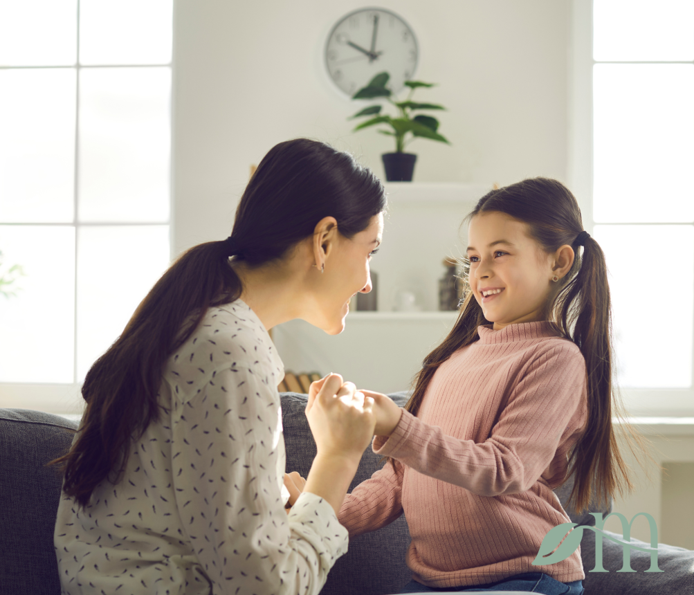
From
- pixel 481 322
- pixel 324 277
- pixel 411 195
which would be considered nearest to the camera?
pixel 324 277

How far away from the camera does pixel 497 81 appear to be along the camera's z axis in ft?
9.31

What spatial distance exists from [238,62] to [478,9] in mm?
1189

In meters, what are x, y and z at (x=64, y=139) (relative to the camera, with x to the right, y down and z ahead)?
(-1.47, -0.82, 3.06)

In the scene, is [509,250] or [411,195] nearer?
[509,250]

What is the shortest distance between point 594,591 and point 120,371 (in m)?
1.16

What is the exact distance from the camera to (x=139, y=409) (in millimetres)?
762

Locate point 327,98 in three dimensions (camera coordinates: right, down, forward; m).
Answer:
(-0.09, -0.97, 2.87)

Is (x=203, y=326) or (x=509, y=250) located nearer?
(x=203, y=326)

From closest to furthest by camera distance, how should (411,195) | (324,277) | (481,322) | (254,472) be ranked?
(254,472) → (324,277) → (481,322) → (411,195)

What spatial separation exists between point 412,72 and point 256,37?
0.78m

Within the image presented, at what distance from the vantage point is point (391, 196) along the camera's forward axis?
2.75 m

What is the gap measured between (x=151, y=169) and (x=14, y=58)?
932 millimetres

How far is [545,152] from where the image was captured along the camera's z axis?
9.32ft

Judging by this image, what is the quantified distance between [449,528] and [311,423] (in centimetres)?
32

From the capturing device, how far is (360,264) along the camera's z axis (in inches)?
41.1

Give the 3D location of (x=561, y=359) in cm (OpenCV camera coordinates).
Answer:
(37, 11, 103)

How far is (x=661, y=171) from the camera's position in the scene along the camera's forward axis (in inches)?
114

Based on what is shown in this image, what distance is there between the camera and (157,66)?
303cm

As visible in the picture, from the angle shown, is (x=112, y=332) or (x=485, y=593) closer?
(x=485, y=593)

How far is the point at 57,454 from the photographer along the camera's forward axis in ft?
3.86

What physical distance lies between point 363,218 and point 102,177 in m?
2.46

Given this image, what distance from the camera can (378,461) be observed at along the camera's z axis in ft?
4.69
